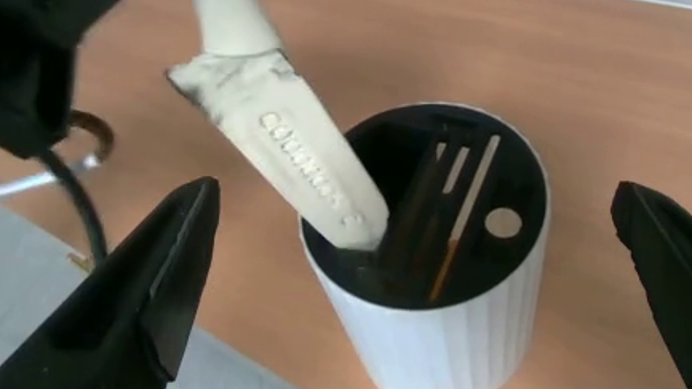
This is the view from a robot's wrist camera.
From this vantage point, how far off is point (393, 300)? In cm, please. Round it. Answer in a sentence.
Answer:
The range from the camera to point (393, 300) is 29 centimeters.
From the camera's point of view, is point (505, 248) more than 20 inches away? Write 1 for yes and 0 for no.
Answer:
0
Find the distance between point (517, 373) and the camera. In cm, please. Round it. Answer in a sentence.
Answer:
In this image, the depth of point (517, 373) is roughly 43 centimeters.
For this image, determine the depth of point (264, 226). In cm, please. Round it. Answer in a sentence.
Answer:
The distance between the lens and point (264, 226) is 59 centimeters.
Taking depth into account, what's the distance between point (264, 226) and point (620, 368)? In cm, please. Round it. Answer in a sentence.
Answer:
The direct distance between point (264, 226) and point (620, 368) works out to 38 centimeters.
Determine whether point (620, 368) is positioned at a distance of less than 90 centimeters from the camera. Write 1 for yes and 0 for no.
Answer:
1
